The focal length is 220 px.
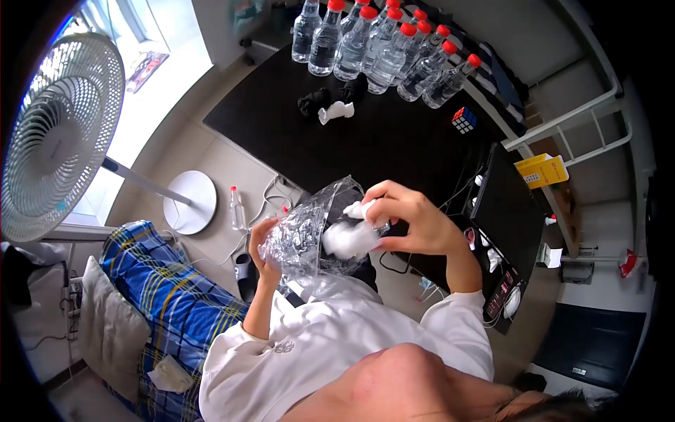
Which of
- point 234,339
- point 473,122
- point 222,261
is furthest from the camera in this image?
point 222,261

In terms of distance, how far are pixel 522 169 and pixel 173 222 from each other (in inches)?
64.57

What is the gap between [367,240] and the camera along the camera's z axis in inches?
10.31

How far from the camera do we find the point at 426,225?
255 mm

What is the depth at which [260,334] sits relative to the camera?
0.425 metres

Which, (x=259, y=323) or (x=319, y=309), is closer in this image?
(x=259, y=323)

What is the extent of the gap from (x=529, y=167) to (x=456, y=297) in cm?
55.8

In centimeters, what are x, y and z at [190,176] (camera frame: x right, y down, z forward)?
(-78.0, -26.6, 99.0)

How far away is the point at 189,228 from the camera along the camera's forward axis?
1007mm

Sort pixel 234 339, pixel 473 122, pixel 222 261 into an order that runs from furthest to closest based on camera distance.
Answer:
1. pixel 222 261
2. pixel 473 122
3. pixel 234 339

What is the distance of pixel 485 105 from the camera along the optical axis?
39.74 inches

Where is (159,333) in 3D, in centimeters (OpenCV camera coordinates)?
(-63.2, 40.0, 53.1)

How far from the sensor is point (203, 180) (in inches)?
40.26

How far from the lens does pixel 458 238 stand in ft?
0.865

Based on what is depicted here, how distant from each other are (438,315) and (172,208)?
1.287 metres

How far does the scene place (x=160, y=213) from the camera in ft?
3.241

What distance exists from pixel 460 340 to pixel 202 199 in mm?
1214

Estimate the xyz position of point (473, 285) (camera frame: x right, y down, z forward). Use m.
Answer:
(0.281, 0.119, 0.350)

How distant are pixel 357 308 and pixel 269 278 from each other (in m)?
0.253

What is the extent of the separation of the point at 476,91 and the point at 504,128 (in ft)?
1.276

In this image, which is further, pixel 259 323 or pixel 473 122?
pixel 473 122

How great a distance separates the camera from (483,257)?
527 millimetres
